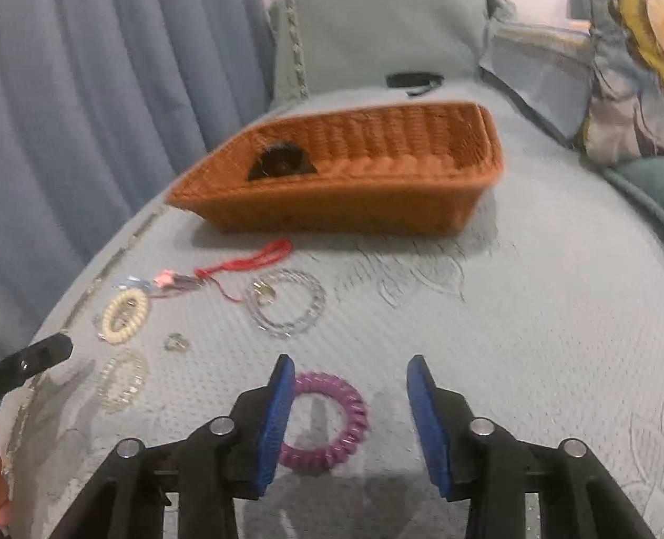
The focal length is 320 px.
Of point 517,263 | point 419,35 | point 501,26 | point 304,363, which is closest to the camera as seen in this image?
point 304,363

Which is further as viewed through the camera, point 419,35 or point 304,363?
point 419,35

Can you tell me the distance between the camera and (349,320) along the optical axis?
0.632ft

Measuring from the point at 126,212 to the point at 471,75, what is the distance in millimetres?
1071

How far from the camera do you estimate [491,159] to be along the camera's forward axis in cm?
18.1

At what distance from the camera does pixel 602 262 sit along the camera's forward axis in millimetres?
183

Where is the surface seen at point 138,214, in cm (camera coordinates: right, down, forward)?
(-35.7, -10.4, 51.3)

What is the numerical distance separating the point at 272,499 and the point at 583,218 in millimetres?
315

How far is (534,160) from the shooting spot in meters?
0.32

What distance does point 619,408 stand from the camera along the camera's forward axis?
0.351ft

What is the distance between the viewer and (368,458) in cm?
12.8

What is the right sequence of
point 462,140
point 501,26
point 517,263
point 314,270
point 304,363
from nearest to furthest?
point 304,363, point 517,263, point 314,270, point 462,140, point 501,26

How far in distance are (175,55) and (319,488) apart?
0.96 metres

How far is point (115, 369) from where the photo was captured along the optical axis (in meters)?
0.21

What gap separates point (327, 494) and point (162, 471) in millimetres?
90

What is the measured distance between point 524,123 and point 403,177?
0.45 m

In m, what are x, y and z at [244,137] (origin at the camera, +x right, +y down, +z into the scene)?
(-0.112, -0.166, 0.374)

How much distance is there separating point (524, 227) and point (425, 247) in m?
0.09

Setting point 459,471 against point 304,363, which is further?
point 304,363

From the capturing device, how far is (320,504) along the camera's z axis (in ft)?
0.38

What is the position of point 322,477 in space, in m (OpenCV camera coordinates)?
(-0.006, 0.094, 0.125)

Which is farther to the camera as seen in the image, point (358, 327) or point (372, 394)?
point (358, 327)

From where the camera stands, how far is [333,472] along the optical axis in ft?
0.41
